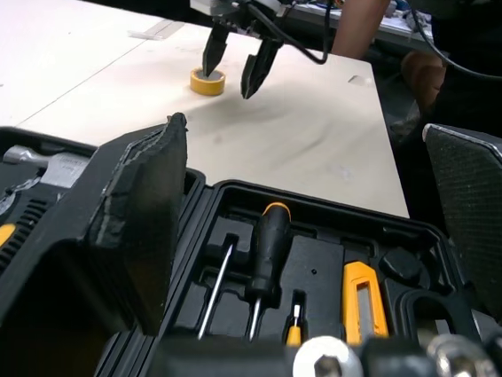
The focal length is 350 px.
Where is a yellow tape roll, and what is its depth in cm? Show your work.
Position in the image: (209, 86)
Edge pixels: (191, 80), (223, 84)
Apparent size = sqrt((223 - 191)**2 + (84 - 80)**2) = 32 px
Physical size ~ 4.3 cm
Depth = focal length * physical size / apparent size = 350 * 4.3 / 32 = 47.0 cm
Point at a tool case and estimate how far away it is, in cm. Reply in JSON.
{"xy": [103, 283], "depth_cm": 5.8}
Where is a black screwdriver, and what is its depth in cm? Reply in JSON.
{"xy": [272, 237], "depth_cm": 24.5}
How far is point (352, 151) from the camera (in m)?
0.436
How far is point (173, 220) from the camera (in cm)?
8.3
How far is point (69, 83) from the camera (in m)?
0.436
